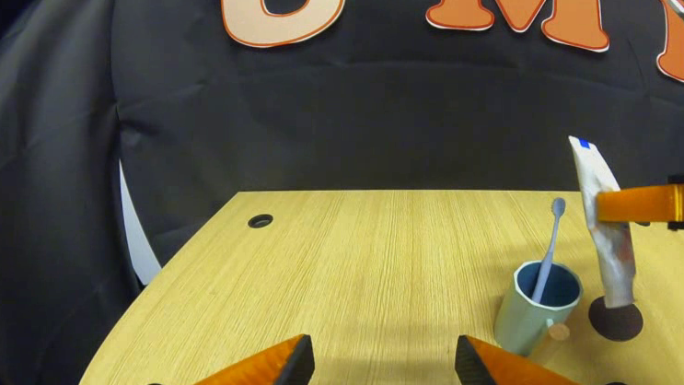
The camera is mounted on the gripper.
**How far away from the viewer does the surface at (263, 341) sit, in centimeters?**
Close to 35.3 centimeters.

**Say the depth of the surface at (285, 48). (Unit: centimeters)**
It's about 57.0 centimeters away.

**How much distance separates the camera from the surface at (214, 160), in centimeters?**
Close to 75.0 centimeters.

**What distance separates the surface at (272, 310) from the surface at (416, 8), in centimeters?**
Best guess: 67.2 centimeters.

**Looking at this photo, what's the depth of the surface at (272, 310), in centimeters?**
Maybe 40.8 centimeters.

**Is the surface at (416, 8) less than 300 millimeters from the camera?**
No

